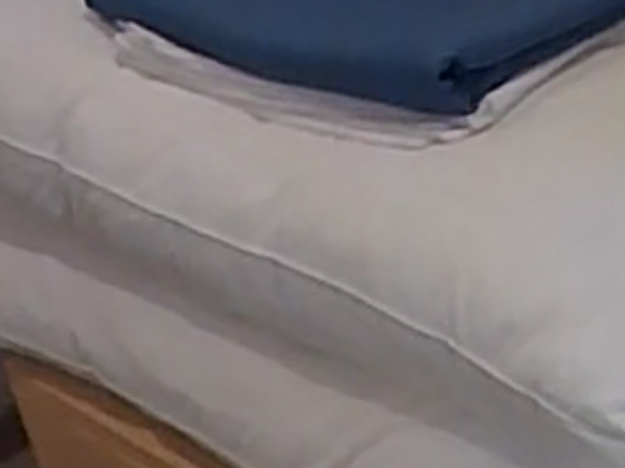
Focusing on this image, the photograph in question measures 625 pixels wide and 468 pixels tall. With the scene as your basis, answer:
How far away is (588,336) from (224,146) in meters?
0.289

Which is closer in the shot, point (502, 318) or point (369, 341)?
point (502, 318)

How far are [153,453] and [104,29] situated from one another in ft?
0.973

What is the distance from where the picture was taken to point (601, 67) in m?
0.773

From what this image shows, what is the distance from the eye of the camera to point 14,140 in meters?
0.856

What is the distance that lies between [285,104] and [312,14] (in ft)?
0.196

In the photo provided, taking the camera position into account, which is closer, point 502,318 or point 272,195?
point 502,318

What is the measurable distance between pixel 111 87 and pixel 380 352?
27.9 centimetres

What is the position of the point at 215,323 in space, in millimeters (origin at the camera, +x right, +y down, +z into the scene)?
(-59, 55, 807)

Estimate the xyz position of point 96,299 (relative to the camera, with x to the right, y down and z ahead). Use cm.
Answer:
(-14.5, 4.5, 89.8)

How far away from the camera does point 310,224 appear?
71.6 cm

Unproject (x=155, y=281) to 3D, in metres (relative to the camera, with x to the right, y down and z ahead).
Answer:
(-0.096, 0.030, 0.818)

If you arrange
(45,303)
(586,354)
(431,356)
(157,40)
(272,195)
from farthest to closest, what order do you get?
(45,303), (157,40), (272,195), (431,356), (586,354)

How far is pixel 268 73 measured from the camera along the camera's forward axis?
0.808 m

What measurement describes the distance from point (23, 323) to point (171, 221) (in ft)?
0.818

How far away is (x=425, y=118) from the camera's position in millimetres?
714

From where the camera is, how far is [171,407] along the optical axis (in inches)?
33.23

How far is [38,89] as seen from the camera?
0.886 metres

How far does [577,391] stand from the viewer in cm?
57.2

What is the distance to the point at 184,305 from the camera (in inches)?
32.15

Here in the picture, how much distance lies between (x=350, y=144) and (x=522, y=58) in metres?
0.110

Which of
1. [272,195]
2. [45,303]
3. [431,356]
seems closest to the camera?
[431,356]

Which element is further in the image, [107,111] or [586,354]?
[107,111]
